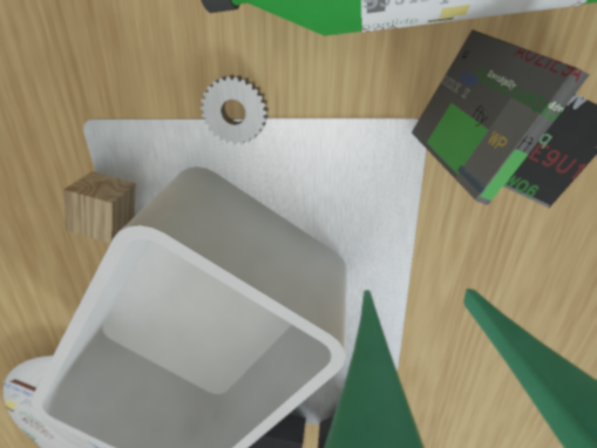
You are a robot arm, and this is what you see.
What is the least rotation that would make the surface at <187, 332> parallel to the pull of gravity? 90 degrees
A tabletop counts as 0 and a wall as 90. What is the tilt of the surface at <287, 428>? 90 degrees
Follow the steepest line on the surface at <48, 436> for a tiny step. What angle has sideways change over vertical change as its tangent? 71 degrees
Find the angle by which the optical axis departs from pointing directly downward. 30 degrees
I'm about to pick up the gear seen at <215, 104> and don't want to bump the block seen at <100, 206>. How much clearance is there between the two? 7.4 centimetres
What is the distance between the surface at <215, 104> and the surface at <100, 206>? 9.9 centimetres
